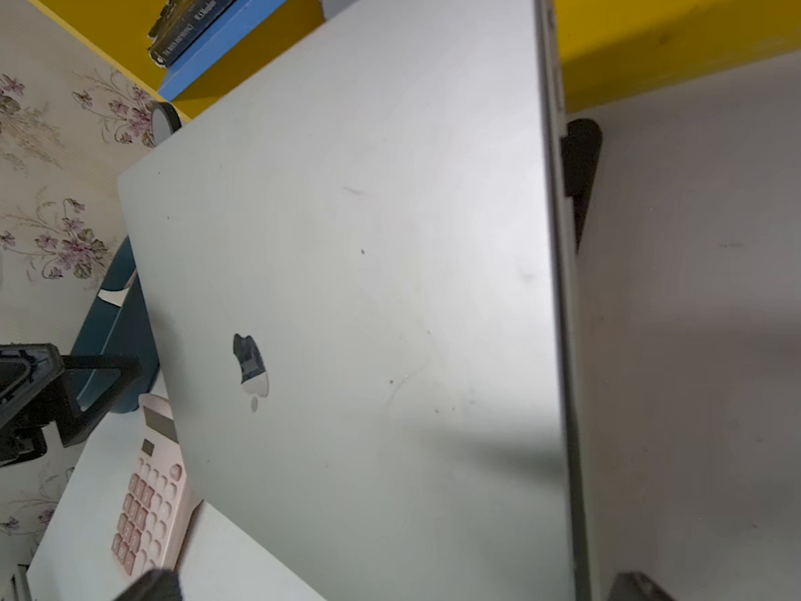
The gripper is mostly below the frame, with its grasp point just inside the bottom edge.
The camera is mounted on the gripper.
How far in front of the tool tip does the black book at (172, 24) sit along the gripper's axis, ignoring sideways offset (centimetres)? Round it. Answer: 35 cm more.
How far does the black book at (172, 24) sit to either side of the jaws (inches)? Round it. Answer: 7 in left, more or less.
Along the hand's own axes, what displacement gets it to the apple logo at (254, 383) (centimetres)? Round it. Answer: Shift 6 cm left, 3 cm down and 12 cm forward.
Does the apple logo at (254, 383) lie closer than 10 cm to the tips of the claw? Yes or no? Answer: No
